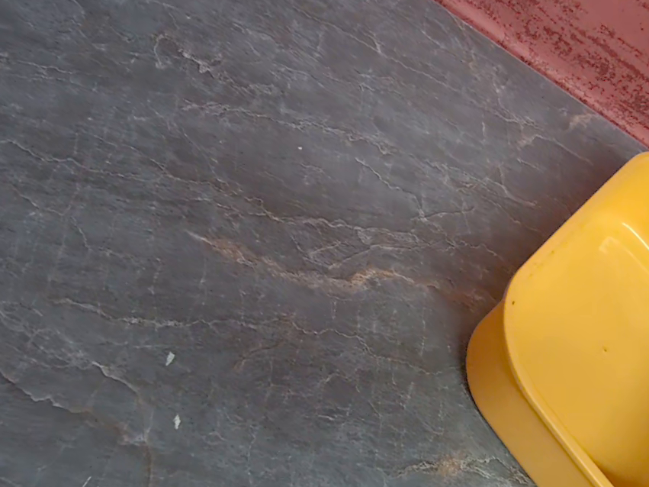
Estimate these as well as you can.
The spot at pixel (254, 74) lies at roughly 36.3 cm from the camera.
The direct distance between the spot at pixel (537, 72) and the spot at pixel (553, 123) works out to 5.5 cm.
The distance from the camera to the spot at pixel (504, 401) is 25.4 cm.
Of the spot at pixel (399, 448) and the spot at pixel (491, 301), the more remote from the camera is the spot at pixel (491, 301).
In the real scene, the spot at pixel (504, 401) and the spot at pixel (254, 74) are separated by 25.3 cm, point to point.
